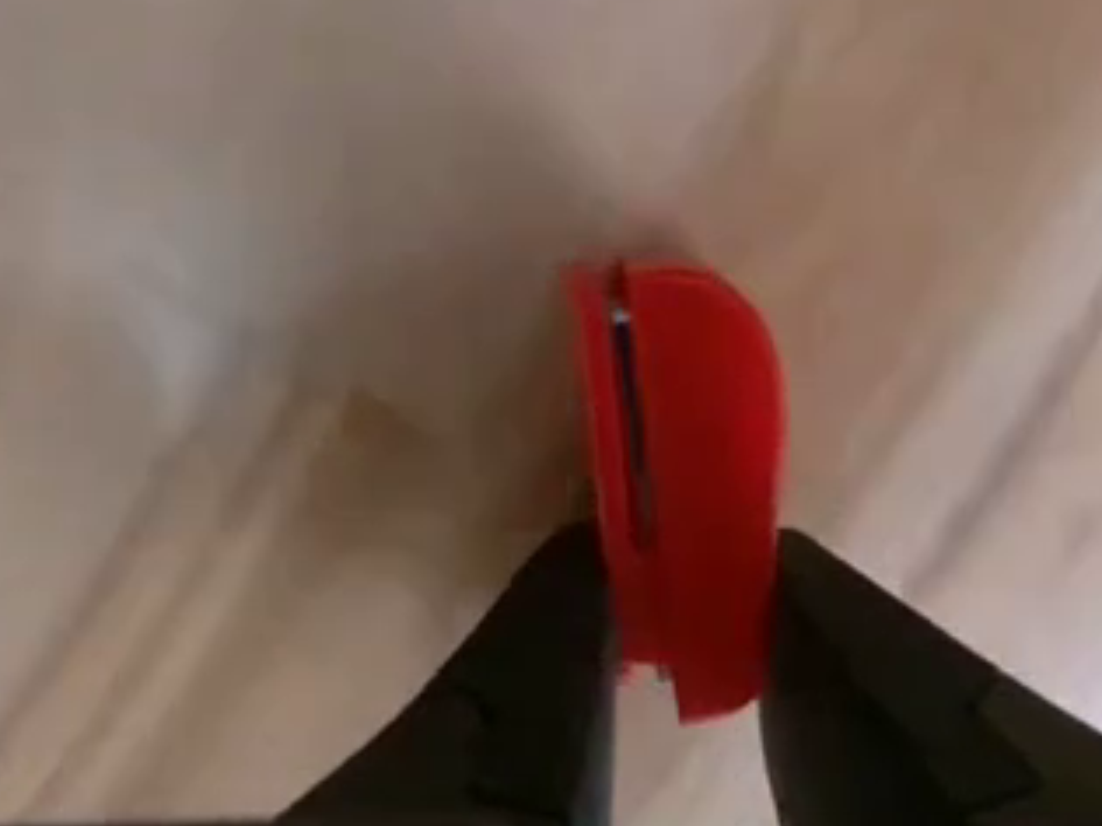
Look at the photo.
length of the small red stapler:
0.039m
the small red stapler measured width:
0.016m
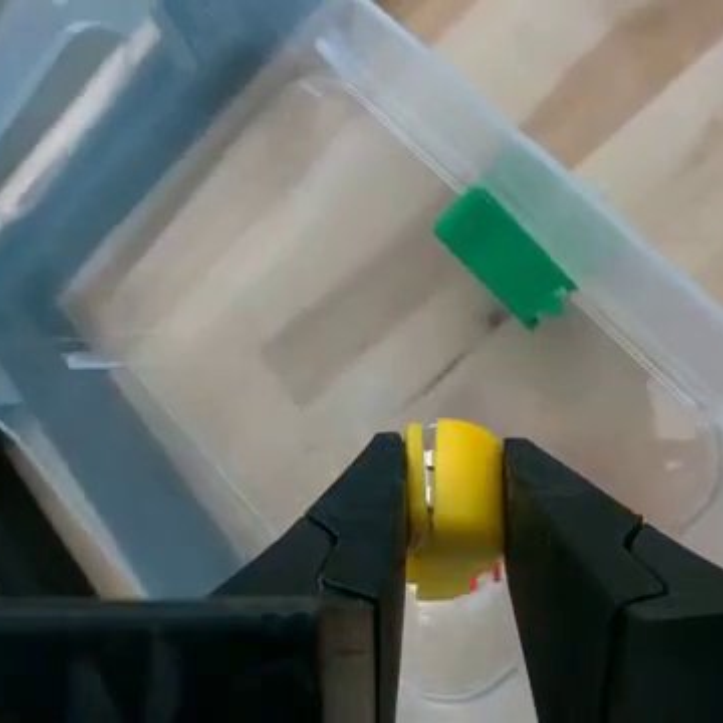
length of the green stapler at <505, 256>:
0.038m
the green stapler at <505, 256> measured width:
0.017m
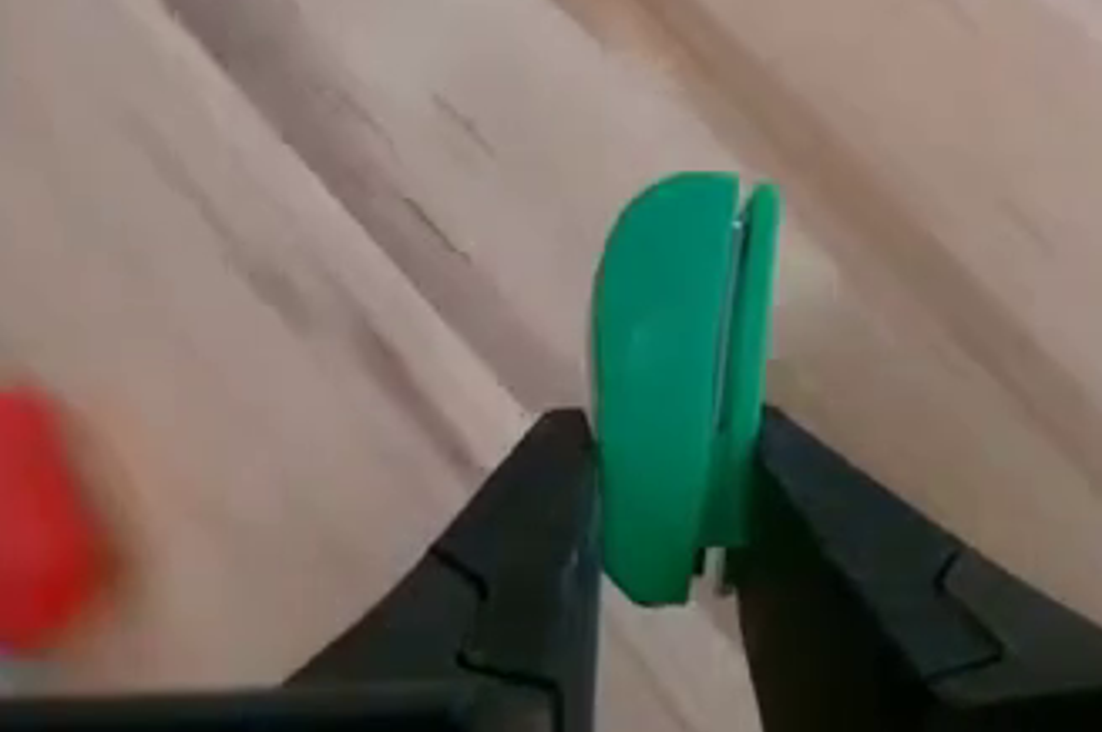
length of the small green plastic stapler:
0.039m
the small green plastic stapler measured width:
0.016m
